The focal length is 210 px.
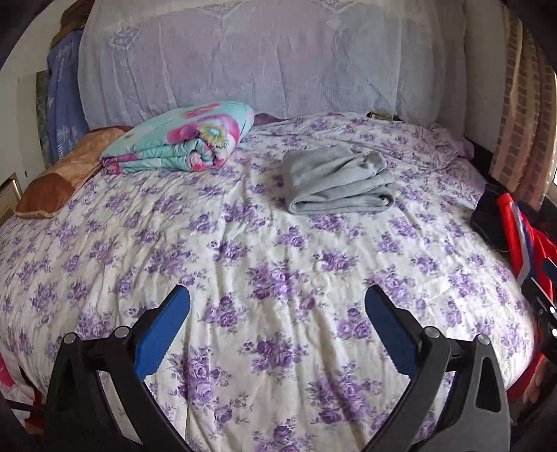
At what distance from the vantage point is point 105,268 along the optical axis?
25.2 centimetres

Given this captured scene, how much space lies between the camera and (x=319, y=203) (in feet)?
1.312

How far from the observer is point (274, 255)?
30.9 centimetres

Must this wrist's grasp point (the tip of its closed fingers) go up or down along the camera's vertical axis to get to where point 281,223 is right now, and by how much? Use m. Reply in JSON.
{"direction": "up", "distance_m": 0.043}

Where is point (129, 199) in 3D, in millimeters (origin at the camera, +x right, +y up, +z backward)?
(-339, 66, -406)

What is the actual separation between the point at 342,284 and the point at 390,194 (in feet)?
0.809

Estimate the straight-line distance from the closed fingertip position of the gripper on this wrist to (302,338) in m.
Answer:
0.120

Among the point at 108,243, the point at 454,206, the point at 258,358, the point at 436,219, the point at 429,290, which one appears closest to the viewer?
the point at 258,358

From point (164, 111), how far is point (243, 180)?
66.2 cm

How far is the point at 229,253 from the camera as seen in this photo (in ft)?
1.003

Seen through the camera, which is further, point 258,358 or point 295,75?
point 295,75

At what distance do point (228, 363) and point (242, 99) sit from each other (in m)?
0.889

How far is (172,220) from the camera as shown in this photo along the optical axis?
1.142 ft

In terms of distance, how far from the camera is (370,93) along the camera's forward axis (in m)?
0.662

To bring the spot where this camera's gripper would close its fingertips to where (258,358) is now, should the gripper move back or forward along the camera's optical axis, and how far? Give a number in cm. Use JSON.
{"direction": "forward", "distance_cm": 6.0}

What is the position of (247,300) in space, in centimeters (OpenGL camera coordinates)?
(-3.6, -8.8, -24.7)

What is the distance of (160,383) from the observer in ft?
0.481

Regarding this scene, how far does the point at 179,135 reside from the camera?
1.559 feet

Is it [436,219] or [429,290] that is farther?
[436,219]

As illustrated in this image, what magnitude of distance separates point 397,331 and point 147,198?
0.489 metres

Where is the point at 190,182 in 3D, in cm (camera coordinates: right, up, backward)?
(-19.6, 10.4, -45.3)

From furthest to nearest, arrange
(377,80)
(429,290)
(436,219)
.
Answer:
(377,80), (436,219), (429,290)

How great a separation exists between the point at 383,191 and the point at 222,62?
77.1cm

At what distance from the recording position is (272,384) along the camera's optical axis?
0.551 ft

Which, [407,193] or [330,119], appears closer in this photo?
[407,193]

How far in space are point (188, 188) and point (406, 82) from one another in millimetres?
898

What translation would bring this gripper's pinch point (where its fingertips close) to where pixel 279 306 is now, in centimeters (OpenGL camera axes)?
(0.3, -5.8, -11.2)
